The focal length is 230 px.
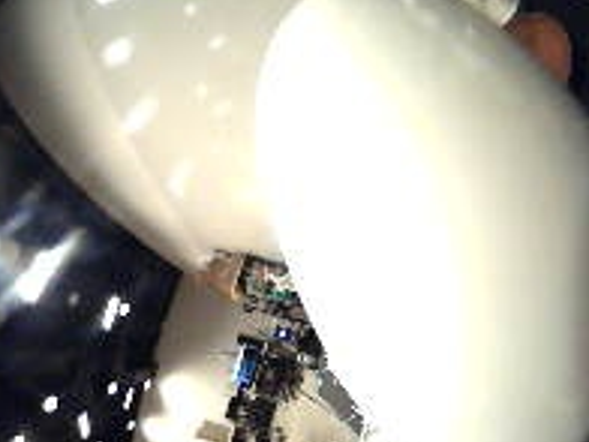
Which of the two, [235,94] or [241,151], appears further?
[241,151]

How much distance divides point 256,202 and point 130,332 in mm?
5076

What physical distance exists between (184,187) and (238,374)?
4.385 m

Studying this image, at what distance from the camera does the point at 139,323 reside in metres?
4.478

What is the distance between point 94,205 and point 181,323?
392.5 cm

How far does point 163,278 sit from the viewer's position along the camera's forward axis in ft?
17.920

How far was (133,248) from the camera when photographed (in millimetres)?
4221

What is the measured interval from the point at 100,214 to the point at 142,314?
2710 millimetres

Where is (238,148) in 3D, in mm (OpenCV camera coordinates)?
(-282, -370, 1129)

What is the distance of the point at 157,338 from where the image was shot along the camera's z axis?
17.001ft

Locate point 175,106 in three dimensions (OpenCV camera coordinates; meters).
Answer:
(-0.565, -0.556, 0.965)

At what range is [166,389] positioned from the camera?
4.432 m

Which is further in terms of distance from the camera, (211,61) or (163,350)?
(163,350)

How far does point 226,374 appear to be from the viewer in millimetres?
4816

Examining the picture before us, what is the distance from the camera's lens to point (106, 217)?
3403 millimetres

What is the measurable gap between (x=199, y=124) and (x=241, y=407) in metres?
5.999

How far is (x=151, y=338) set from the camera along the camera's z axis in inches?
194.53

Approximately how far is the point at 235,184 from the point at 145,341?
5752 mm

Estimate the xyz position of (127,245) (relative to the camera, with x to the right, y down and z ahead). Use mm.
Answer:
(-3417, 419, 4026)

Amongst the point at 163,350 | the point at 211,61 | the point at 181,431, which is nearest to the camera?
the point at 211,61

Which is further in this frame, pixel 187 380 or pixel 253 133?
pixel 187 380

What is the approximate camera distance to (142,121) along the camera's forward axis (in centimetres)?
109.1

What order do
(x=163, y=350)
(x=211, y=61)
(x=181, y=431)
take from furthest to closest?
(x=163, y=350) > (x=181, y=431) > (x=211, y=61)
